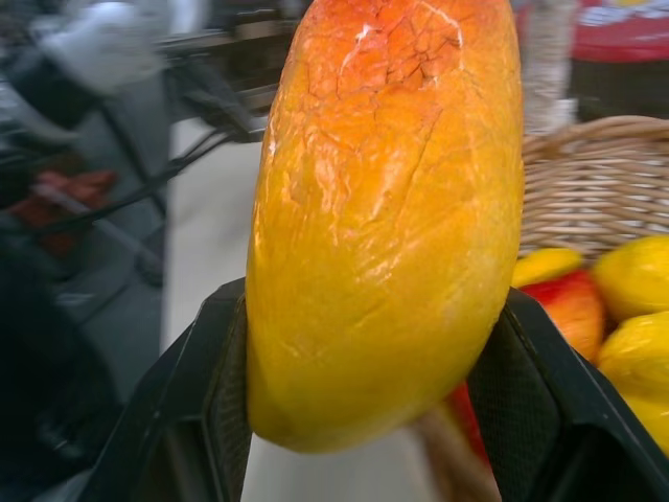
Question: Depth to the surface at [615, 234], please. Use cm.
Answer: The surface at [615, 234] sits about 22.5 centimetres away.

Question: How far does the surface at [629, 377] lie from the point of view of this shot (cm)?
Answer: Roughly 17.5 centimetres from the viewpoint.

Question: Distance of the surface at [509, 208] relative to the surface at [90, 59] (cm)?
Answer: Roughly 29.4 centimetres in a straight line.

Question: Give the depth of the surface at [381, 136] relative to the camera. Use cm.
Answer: 6.1 centimetres from the camera.

